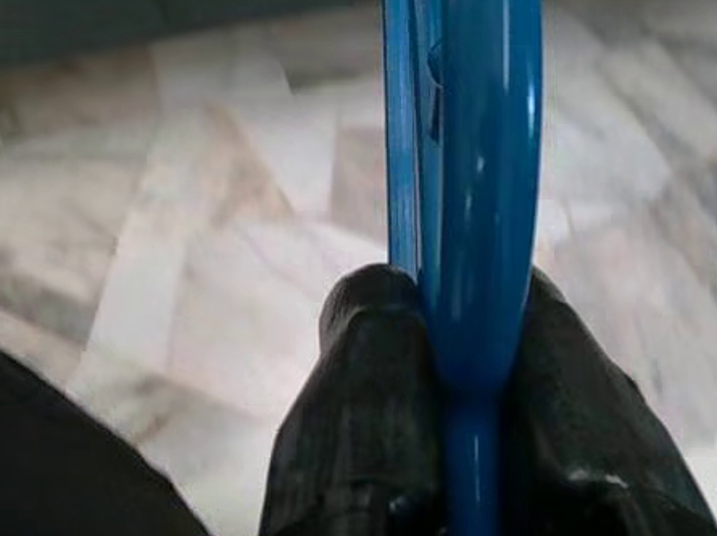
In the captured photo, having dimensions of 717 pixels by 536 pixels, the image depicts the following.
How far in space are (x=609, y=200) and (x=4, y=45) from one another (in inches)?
35.13

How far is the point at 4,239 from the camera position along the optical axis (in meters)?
0.997

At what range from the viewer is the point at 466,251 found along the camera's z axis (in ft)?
0.198

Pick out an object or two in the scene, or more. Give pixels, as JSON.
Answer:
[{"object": "blue hanger", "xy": [463, 131]}]

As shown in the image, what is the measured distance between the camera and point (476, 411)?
6.6 centimetres

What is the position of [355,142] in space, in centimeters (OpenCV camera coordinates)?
(-0.4, -20.9, 108.3)

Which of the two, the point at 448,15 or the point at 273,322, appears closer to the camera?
the point at 448,15

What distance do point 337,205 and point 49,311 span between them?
1.480 feet

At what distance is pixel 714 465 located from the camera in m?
0.788

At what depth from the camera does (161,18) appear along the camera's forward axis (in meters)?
0.875

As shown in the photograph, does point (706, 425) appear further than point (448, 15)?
Yes

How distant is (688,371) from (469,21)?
0.907m

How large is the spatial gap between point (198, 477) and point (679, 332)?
0.658 metres

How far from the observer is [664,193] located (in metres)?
1.002

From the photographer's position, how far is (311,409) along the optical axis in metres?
0.062

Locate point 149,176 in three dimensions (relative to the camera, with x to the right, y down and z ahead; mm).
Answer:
(-341, -150, 1057)

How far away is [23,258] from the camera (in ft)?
3.210

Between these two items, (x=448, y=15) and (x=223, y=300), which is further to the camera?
(x=223, y=300)
